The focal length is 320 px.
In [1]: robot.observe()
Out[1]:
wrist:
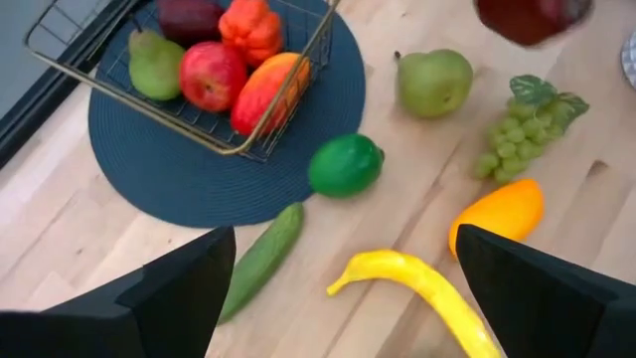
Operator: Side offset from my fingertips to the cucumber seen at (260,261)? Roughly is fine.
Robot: 8 cm to the left
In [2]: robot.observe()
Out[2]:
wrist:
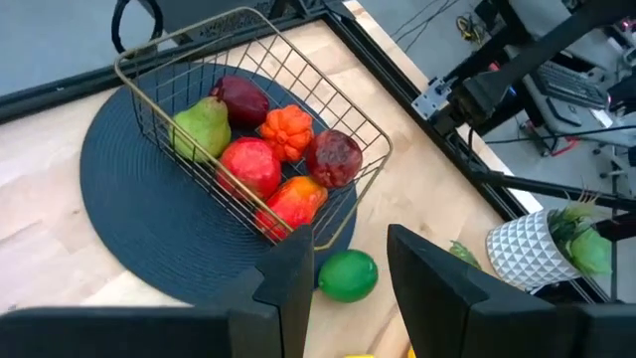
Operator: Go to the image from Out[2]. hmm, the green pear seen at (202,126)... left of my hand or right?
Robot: left
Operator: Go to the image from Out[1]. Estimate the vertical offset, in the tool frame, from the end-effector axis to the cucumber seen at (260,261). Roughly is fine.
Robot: 14 cm down
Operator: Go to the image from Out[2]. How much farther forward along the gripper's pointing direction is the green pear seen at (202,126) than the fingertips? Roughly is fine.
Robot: 28 cm
